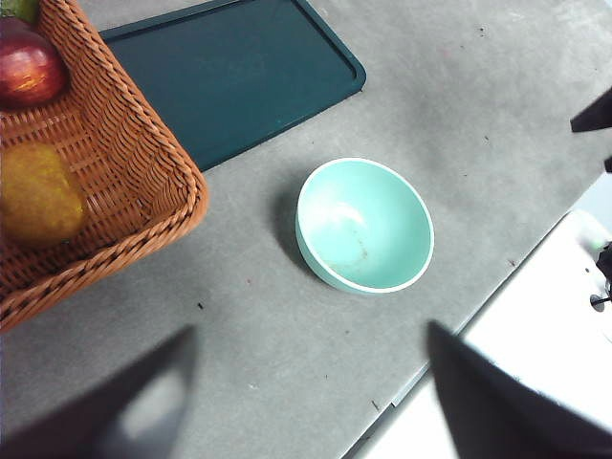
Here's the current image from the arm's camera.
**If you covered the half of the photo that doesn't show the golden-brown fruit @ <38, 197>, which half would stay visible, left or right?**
left

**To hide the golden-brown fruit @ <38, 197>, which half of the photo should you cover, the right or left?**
left

